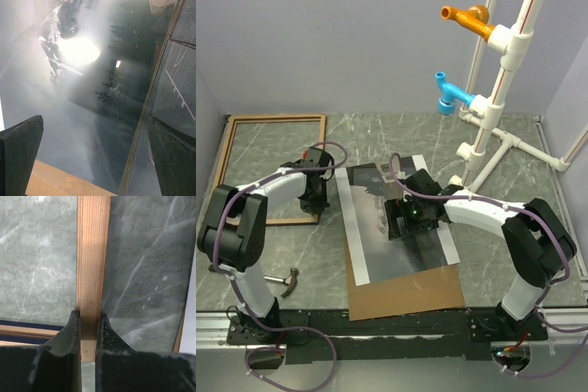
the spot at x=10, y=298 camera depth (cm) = 15.1
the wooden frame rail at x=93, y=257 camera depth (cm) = 11.4
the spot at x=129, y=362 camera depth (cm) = 3.3
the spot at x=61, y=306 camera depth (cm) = 15.2
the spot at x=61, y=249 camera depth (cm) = 12.8
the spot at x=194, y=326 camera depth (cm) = 14.5
